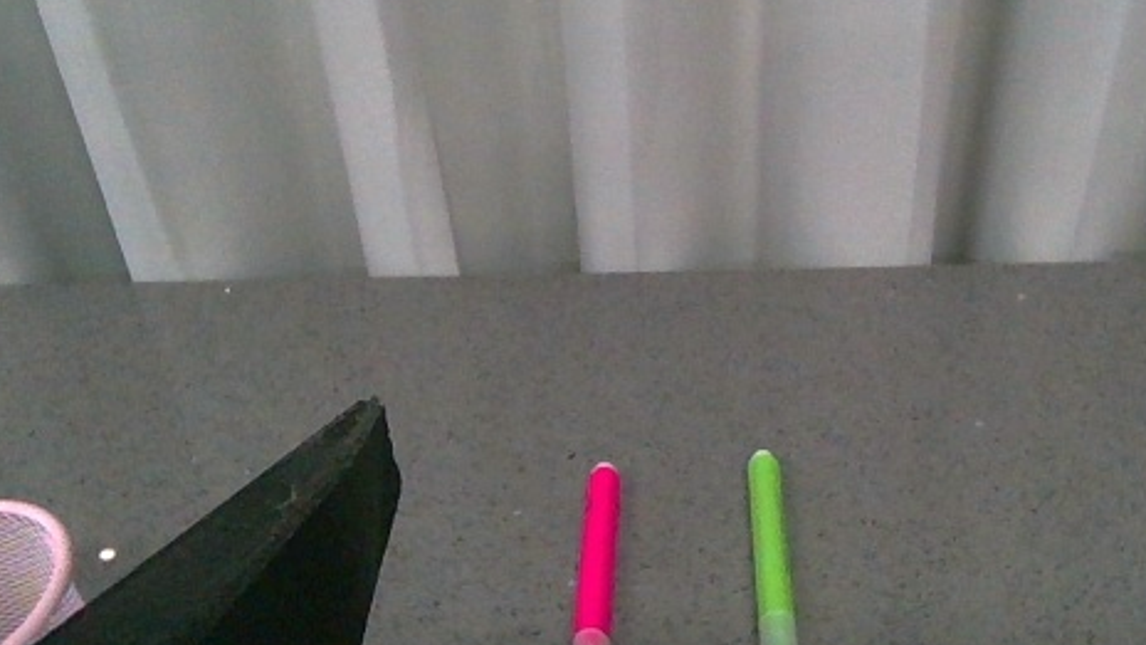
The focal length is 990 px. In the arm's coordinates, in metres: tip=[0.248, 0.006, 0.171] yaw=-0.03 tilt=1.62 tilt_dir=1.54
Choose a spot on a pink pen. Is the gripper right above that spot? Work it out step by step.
Pink pen: pixel (598, 569)
Where the gripper would land: below the picture
Offset right in the picture ≈ -0.061 m
Offset up in the picture ≈ 0.233 m
Picture right, in the arm's axes = (cos(yaw), sin(yaw)) = (cos(-0.03), sin(-0.03)) = (1.000, -0.030)
Picture up, in the arm's axes = (-sin(yaw), cos(yaw)) = (0.030, 1.000)
Move = offset right × picture right + offset up × picture up = -0.061 × (1.000, -0.030) + 0.233 × (0.030, 1.000) = (-0.054, 0.235) m
Goal = tip + move = (0.248, 0.006) + (-0.054, 0.235) = (0.194, 0.241) m
Distance to move = √((-0.054)² + 0.235²) = 0.241 m
Lined up (within 0.02 m)? 0.241 ≥ 0.02, so no
